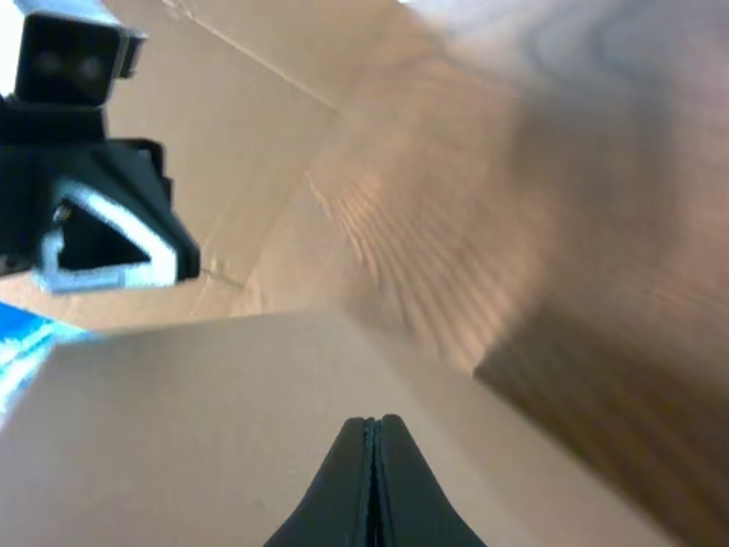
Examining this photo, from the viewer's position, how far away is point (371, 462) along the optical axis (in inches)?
3.11

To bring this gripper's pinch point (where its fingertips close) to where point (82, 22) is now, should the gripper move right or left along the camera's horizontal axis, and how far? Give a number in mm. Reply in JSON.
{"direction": "left", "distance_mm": 118}

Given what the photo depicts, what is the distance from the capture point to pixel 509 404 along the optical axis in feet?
0.858

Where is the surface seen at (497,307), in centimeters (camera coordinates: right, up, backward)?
(8.1, -2.1, -30.0)

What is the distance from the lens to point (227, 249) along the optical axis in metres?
0.934

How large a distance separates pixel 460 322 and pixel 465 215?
90mm

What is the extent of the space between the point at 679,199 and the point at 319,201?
0.571m

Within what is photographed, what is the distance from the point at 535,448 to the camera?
23.0 centimetres

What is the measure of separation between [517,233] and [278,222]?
67.9 centimetres

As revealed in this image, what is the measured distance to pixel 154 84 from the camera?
0.821 m

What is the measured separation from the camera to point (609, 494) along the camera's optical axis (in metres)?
0.195

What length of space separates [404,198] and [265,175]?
0.492 metres

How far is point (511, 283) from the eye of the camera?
0.297 metres

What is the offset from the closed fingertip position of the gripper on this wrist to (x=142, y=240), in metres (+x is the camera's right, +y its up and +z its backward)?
(-0.095, 0.048, -0.112)

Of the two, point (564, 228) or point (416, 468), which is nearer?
point (416, 468)

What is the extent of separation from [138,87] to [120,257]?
2.307ft

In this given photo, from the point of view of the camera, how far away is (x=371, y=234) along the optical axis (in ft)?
1.702

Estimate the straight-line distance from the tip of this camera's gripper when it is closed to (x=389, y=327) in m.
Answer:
0.312

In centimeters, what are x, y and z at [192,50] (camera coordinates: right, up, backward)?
(-28.5, 36.9, -81.8)

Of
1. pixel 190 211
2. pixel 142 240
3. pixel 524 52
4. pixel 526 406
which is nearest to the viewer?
pixel 142 240

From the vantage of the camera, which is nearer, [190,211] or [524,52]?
[524,52]

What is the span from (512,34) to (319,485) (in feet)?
1.439

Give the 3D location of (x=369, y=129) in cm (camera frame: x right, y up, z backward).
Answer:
(0.8, 19.3, -66.2)

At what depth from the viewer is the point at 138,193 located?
0.219 m

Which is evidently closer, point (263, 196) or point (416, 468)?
point (416, 468)

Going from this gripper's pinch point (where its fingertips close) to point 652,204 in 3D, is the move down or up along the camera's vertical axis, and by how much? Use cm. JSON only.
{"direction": "up", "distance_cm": 6.7}

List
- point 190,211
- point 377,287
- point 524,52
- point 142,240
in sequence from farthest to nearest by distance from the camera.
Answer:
1. point 190,211
2. point 377,287
3. point 524,52
4. point 142,240
